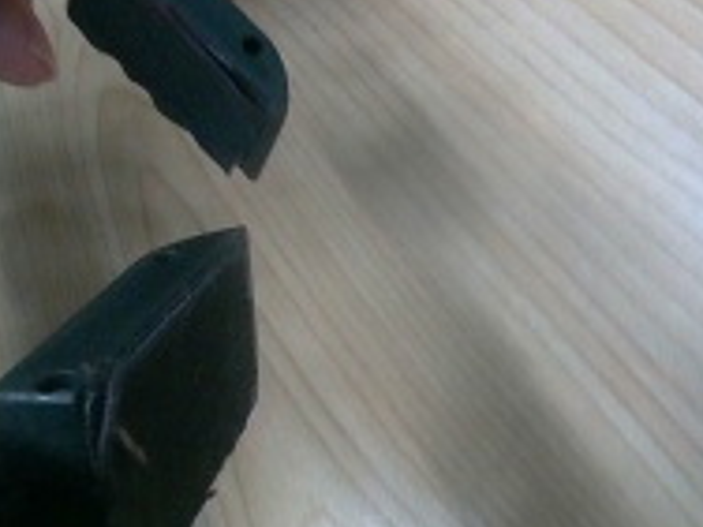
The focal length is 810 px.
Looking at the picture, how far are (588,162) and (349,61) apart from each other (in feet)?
0.241

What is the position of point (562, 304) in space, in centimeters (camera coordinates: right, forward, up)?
(3.9, 14.6, -0.8)

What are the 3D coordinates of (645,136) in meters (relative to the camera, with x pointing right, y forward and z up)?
(0.060, 0.159, 0.026)

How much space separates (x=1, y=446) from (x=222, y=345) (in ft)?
0.078

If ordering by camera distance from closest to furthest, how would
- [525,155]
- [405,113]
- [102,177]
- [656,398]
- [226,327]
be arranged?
[226,327] < [656,398] < [525,155] < [405,113] < [102,177]

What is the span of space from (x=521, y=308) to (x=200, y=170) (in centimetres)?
9.3

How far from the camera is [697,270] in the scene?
138 mm

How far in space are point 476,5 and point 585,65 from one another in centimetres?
3.8

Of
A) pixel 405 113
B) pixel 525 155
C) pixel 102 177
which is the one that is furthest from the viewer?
pixel 102 177

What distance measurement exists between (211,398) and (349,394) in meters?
0.074

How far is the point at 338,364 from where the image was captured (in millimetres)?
160

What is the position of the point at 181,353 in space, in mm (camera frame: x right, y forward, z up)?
(-15, 78, -8)

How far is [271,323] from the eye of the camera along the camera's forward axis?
17.2cm

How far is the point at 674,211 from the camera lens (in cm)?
14.6

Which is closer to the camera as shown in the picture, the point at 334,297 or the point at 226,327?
the point at 226,327

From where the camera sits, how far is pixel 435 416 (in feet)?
0.476

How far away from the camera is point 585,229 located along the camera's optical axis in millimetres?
153

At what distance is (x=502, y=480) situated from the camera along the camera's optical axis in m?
0.134

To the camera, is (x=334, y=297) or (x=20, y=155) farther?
(x=20, y=155)

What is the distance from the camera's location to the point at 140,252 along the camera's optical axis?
198 mm

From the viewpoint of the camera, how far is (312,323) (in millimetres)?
167

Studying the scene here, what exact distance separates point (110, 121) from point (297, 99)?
5.6 cm

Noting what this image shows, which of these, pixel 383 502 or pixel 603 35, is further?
pixel 603 35
